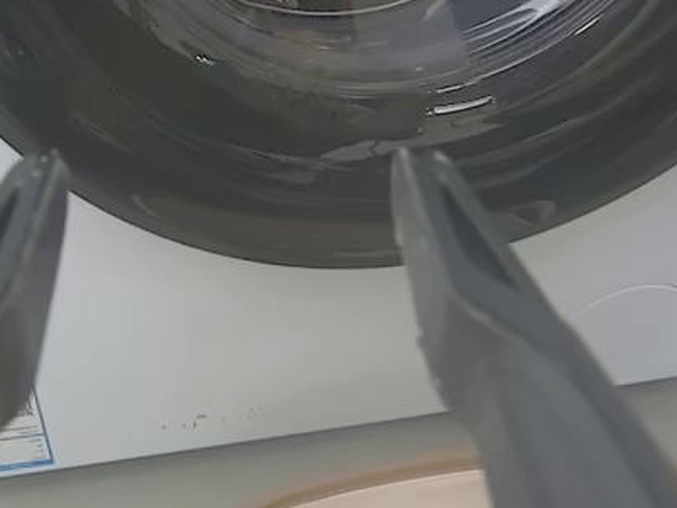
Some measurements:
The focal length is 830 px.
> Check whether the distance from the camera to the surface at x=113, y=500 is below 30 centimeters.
no
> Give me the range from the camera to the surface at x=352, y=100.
~45.3 centimeters
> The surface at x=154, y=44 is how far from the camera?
~39.8 centimeters
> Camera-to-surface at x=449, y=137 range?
~46.4 centimeters
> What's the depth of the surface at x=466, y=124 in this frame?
~46.3 centimeters
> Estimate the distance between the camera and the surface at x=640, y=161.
~47.9 centimeters
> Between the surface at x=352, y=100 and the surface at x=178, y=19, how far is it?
~10.6 centimeters
